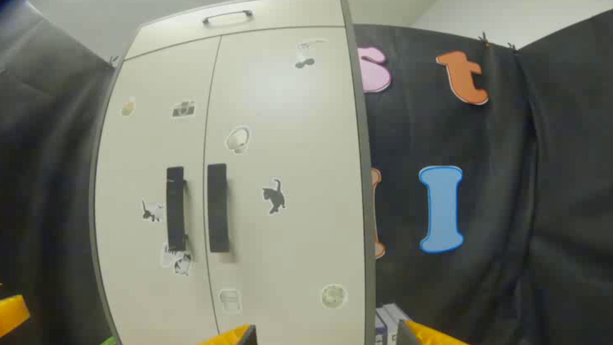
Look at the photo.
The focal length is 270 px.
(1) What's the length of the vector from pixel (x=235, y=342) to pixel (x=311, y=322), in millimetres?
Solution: ~329 mm
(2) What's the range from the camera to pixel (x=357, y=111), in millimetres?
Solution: ~438 mm
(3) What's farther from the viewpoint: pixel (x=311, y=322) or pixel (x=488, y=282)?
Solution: pixel (x=488, y=282)
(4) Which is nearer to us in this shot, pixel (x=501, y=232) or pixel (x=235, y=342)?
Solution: pixel (x=235, y=342)
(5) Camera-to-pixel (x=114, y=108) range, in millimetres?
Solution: ~466 mm
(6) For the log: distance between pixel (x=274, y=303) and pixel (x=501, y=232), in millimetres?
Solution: ~886 mm
